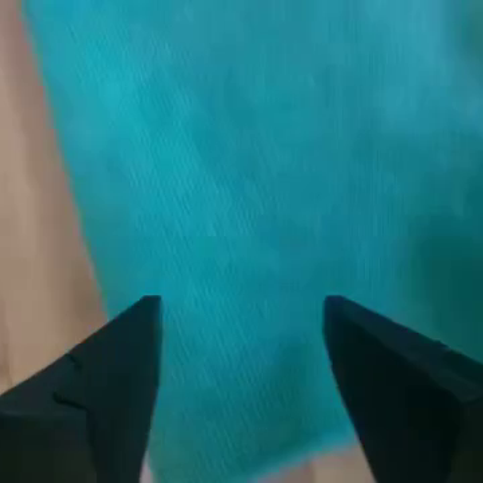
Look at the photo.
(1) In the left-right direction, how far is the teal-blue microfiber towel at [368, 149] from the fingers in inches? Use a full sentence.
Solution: Relative to the jaws, the side-to-side position of the teal-blue microfiber towel at [368, 149] is 1.4 inches right.
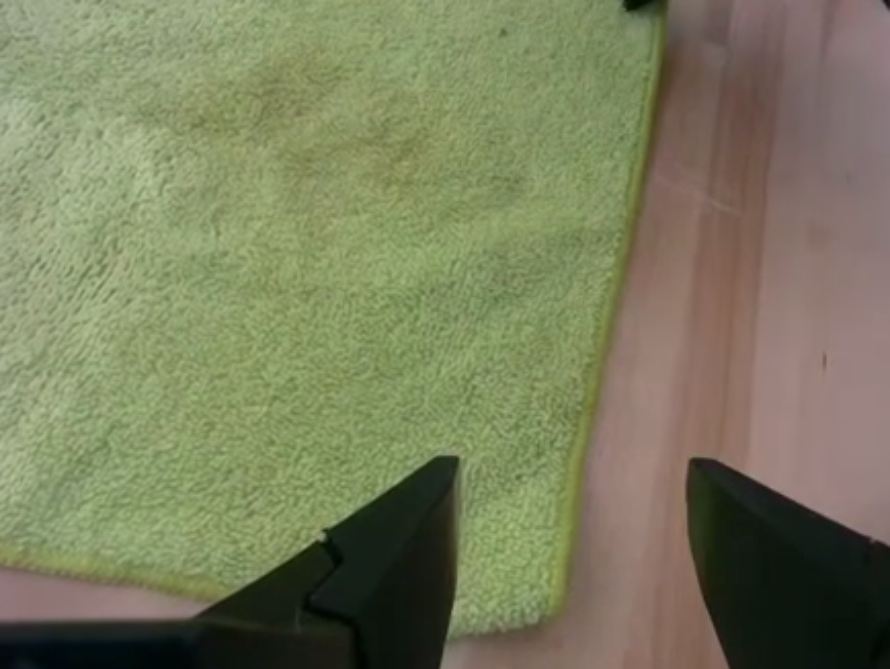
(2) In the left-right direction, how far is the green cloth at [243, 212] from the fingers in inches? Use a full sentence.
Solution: Relative to the jaws, the side-to-side position of the green cloth at [243, 212] is 3.9 inches left.
